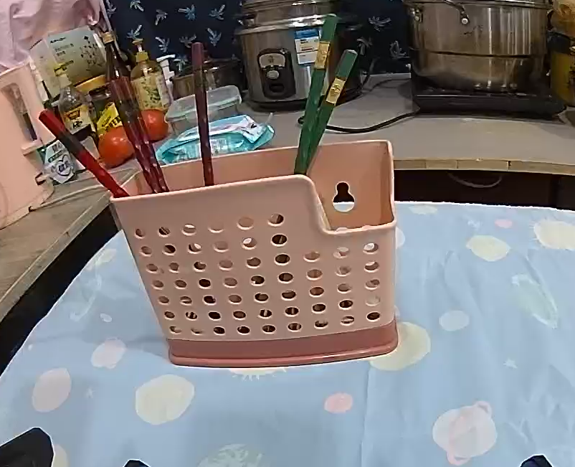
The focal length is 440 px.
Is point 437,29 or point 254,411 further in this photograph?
point 437,29

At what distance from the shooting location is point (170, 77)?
1.100 m

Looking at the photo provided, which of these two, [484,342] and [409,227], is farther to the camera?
[409,227]

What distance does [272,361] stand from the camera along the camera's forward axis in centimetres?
32.2

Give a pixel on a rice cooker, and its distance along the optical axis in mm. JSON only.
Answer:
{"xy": [291, 45], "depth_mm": 823}

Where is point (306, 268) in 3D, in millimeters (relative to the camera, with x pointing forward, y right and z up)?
(286, 12, -23)

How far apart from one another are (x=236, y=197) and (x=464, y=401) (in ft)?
0.646

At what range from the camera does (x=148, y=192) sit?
0.327 meters

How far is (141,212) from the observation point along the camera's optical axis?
279 millimetres

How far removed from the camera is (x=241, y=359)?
328 mm

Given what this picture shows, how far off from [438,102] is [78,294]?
25.11 inches

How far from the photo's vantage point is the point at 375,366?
304 mm

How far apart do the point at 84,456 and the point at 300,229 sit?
0.739 feet

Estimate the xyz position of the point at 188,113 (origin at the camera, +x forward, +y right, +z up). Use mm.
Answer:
(808, -186, 231)

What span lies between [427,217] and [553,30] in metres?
0.632

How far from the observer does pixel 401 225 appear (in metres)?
0.472

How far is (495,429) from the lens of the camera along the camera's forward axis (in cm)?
23.7

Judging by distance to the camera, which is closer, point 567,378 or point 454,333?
point 567,378
